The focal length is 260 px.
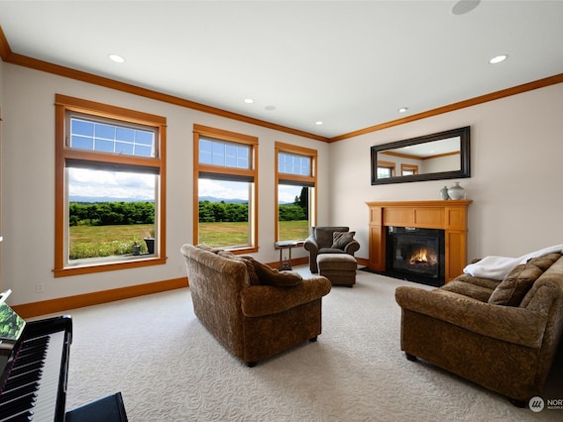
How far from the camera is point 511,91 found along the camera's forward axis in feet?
12.0

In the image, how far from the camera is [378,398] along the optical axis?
1730 millimetres

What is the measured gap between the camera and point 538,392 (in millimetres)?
1582

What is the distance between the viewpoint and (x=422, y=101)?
412 centimetres

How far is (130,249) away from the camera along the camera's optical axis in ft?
13.0

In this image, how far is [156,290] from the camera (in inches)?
155

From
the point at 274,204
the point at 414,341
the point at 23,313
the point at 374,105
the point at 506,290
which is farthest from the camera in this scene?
the point at 274,204

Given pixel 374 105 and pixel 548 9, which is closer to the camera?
pixel 548 9

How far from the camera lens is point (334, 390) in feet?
5.93

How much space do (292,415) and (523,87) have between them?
15.8ft

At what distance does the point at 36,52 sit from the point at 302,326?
4.06m

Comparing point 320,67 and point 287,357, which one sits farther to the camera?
point 320,67

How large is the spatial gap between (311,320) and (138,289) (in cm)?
270

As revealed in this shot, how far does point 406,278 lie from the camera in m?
4.59

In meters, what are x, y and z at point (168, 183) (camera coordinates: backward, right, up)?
(-4.04, -1.74, 0.42)

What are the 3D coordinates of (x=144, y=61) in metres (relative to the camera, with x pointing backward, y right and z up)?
(-3.07, -1.60, 1.74)

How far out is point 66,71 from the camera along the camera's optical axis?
10.6 feet

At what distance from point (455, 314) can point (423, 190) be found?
3413mm

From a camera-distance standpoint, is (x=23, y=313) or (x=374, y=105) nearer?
(x=23, y=313)

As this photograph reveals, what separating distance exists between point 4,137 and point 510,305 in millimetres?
4938

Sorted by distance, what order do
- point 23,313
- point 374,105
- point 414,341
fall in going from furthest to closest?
1. point 374,105
2. point 23,313
3. point 414,341

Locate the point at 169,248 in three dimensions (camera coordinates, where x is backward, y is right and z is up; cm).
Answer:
(-406, -172, -57)

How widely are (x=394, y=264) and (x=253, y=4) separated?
474cm
